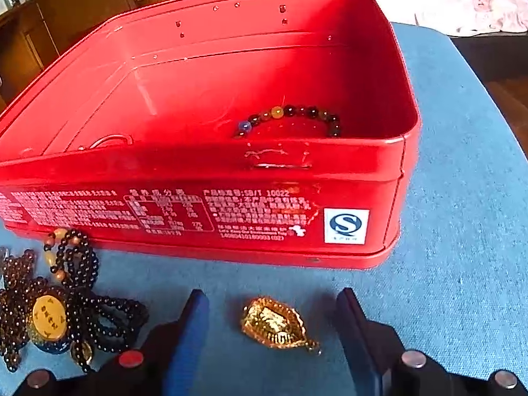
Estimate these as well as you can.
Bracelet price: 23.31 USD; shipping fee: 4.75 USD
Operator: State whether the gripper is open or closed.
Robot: It is open.
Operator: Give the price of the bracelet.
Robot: The bracelet's price is 23.31 USD.
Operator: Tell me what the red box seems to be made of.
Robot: The red box seems to be made of painted metal, like a tin.
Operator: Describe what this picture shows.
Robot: A gripper is positioned around a small gold-coloured ornament on a blue surface, with dark beaded strands to the left and a red box holding a beaded bracelet behind it.
Operator: Let me know the depth of the red tin box at pixel (186,211). Roughly is fine.
Robot: roughly 116 millimetres
